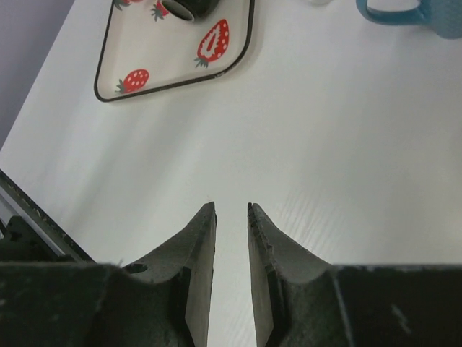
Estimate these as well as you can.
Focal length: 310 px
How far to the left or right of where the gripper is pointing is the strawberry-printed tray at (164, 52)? 9.5 centimeters left.
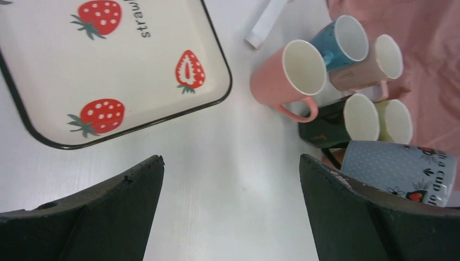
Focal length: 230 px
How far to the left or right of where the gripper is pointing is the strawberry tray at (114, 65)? 15.3 centimeters left.
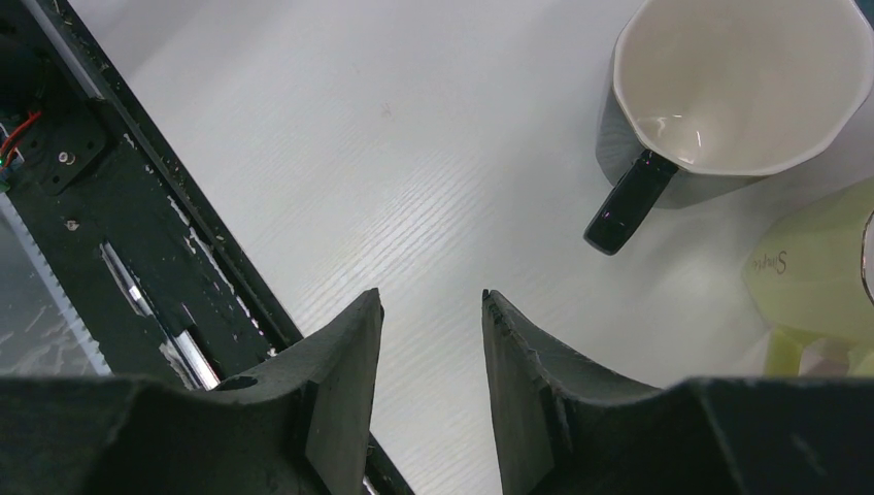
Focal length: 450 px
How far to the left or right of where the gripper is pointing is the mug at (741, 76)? 14.4 centimeters right.
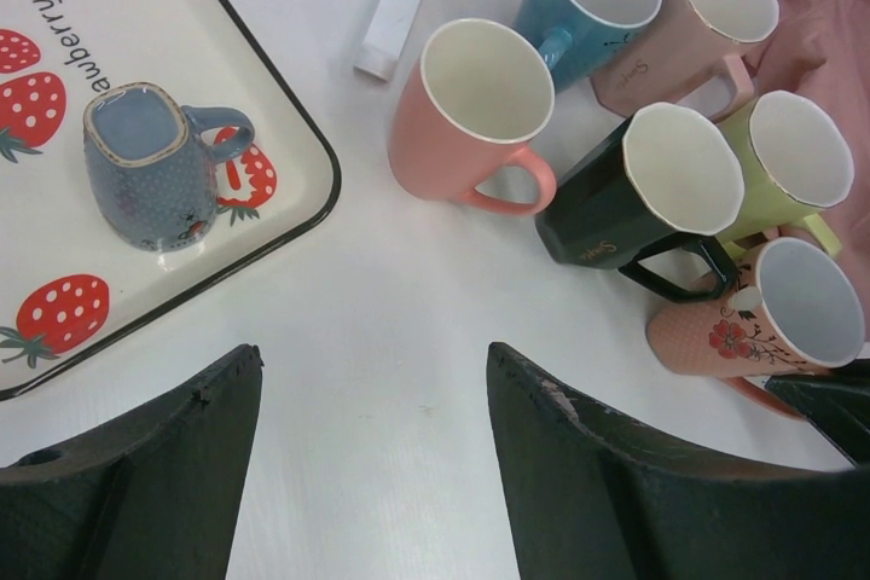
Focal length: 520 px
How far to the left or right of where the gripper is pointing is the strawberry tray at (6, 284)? 20.7 centimeters left.
